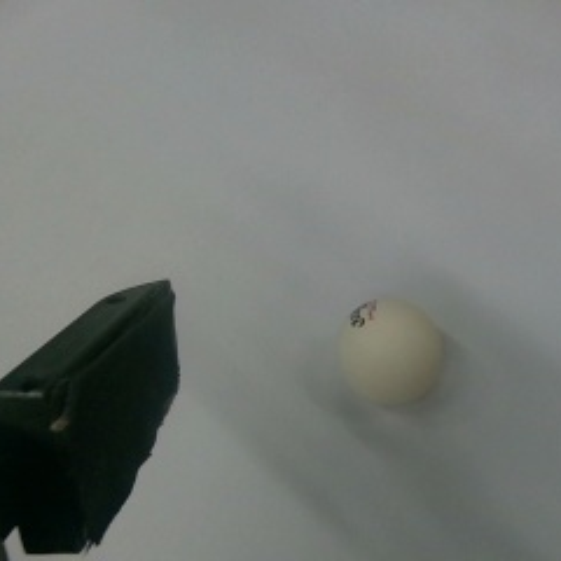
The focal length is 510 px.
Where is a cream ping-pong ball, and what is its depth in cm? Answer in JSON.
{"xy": [391, 335], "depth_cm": 17.9}
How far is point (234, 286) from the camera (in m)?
0.23
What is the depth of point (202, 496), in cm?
19.2
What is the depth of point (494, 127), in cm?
27.6
